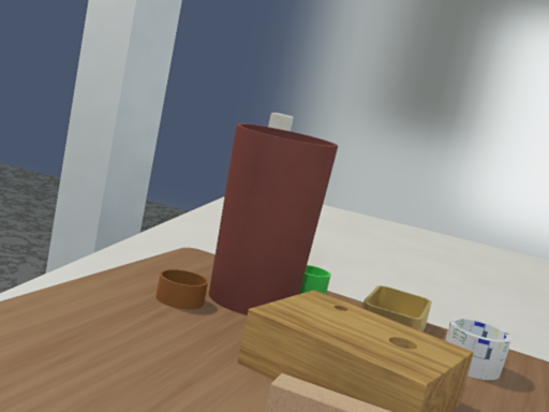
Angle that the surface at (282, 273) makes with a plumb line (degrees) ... 2
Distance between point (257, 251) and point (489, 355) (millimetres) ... 201
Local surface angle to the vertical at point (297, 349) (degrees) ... 0
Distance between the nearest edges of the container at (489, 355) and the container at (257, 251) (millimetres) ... 128
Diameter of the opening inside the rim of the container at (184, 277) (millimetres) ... 38
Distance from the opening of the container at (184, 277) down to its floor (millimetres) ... 15
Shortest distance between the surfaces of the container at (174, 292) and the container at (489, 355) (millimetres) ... 202
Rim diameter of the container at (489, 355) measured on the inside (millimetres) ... 42
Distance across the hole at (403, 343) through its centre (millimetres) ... 20
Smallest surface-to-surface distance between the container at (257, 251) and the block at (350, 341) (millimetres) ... 37
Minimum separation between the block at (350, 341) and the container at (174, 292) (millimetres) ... 83
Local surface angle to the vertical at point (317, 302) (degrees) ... 90
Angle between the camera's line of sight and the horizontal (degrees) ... 10
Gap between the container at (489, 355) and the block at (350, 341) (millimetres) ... 59
